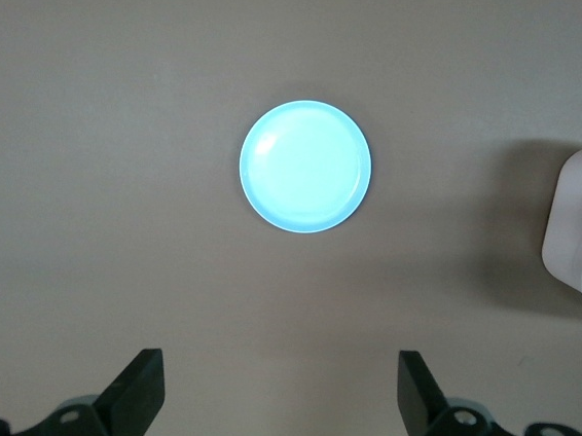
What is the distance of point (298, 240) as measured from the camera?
23.39 inches

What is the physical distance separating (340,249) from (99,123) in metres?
0.397

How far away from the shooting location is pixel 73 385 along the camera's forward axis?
0.641 meters

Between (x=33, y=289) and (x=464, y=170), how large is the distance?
67.5 cm

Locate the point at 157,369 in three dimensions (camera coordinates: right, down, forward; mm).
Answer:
(-49, 55, 146)

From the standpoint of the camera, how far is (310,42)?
55.8 cm

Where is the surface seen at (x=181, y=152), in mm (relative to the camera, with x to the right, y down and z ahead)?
(-159, -95, 585)

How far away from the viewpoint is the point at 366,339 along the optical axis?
60.9 cm

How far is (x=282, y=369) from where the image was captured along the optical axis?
622 millimetres

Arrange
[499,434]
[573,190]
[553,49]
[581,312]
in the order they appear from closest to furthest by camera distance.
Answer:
[499,434], [573,190], [553,49], [581,312]

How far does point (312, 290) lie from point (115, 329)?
31.2 centimetres

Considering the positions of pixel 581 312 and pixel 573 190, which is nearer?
pixel 573 190

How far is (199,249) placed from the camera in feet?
1.977

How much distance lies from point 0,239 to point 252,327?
1.327 feet

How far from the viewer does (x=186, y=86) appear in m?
0.573

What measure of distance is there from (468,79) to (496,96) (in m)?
0.047

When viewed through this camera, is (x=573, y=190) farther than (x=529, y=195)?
No

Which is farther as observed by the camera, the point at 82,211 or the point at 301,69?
the point at 82,211

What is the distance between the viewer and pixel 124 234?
23.82 inches

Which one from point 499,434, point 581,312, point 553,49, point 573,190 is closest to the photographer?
point 499,434

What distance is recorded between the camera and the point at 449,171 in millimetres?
571

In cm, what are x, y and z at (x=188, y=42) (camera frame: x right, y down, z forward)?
(-14.4, -24.6, 56.5)

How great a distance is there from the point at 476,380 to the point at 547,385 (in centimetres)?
11.3
